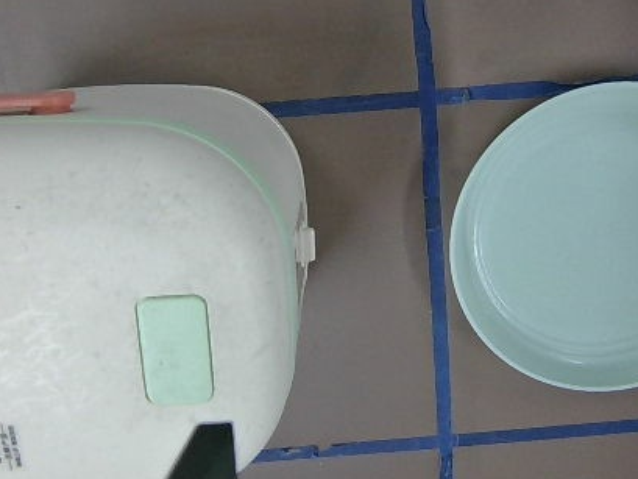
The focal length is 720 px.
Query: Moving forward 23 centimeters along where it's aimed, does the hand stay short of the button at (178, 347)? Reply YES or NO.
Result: NO
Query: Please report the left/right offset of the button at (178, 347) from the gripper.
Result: left by 9.6 centimeters
